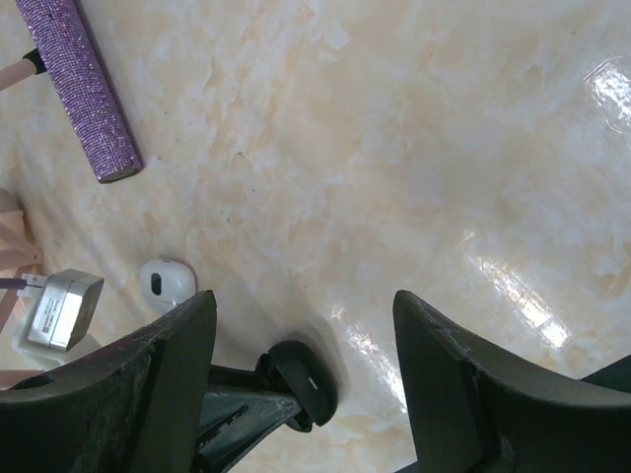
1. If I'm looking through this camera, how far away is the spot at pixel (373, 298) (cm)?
28.5
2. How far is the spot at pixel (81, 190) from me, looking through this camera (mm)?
409
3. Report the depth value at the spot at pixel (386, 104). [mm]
257
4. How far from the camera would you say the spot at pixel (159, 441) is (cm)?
9.2
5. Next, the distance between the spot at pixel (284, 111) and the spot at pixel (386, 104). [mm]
72
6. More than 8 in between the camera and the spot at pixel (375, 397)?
yes
